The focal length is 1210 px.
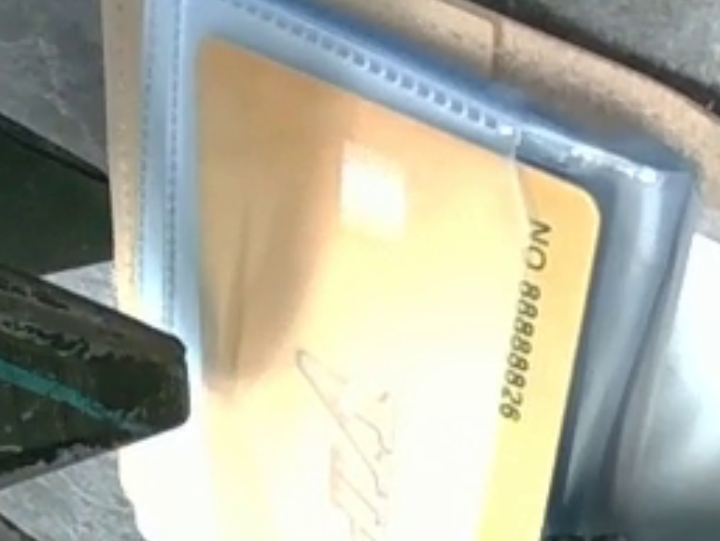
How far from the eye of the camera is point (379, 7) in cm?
14.1

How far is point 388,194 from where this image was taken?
0.464ft

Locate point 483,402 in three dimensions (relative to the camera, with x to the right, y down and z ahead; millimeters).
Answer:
(15, 15, 142)

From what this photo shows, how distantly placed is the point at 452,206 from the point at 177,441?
0.070 m

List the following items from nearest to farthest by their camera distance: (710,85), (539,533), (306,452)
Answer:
(710,85)
(539,533)
(306,452)

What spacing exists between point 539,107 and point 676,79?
0.050 ft

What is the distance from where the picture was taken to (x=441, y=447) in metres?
0.149

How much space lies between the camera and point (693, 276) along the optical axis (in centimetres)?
12.3

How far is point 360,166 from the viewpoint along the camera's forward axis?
0.143m

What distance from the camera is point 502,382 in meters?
0.139

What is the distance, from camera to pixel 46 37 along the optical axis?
0.190 metres

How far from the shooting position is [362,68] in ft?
0.455

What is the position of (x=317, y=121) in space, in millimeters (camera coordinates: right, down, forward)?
(-4, -17, 145)

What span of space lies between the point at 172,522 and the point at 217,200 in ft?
0.199

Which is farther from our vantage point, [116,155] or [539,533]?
[116,155]

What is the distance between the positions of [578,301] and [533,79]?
2.4cm

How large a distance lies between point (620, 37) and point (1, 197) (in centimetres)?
9.2

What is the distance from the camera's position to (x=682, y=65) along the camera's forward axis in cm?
12.0

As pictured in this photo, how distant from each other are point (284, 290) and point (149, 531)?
0.065 meters

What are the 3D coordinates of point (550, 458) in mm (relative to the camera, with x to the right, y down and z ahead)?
(22, 22, 138)

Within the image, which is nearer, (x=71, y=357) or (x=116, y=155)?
(x=71, y=357)

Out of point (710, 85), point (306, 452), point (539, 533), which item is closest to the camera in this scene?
point (710, 85)

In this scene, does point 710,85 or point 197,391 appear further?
point 197,391
